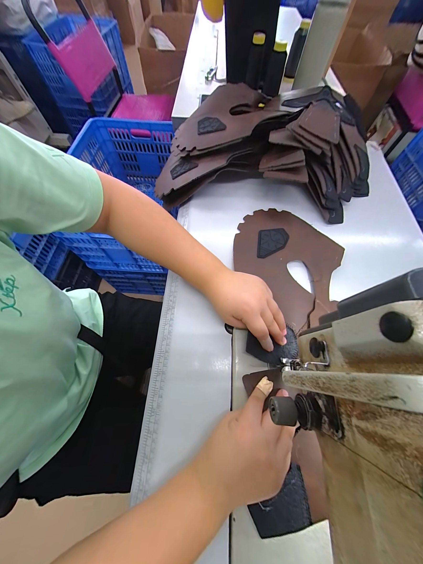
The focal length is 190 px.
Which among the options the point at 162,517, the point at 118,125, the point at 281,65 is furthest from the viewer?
the point at 118,125

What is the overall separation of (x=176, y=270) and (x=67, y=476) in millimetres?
458

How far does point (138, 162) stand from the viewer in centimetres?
92.2

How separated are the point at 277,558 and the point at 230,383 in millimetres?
170

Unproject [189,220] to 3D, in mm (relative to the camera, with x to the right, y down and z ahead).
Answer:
(-50, -139, 424)

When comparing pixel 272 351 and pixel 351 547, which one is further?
pixel 272 351

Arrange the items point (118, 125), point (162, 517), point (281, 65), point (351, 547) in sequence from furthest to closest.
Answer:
1. point (118, 125)
2. point (281, 65)
3. point (162, 517)
4. point (351, 547)

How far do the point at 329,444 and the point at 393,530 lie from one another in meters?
0.058

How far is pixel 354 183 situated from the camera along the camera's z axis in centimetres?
41.0

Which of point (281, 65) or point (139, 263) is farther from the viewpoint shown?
point (139, 263)

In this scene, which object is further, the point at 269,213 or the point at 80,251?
the point at 80,251

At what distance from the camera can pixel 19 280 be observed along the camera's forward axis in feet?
0.678

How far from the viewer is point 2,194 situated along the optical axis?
6.80 inches

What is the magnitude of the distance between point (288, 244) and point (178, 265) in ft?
0.712

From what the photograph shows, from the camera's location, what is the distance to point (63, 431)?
1.096 ft

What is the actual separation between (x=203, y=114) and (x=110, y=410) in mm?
743

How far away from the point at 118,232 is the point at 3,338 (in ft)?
0.561

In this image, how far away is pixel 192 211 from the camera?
40.9 centimetres

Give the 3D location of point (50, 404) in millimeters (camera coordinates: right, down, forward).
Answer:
(-226, 173, 263)

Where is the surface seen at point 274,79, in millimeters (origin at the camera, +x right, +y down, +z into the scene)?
(181, -582, 538)

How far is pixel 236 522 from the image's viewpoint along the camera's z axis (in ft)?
0.702

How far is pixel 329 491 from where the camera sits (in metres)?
0.132

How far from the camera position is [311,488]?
219 mm
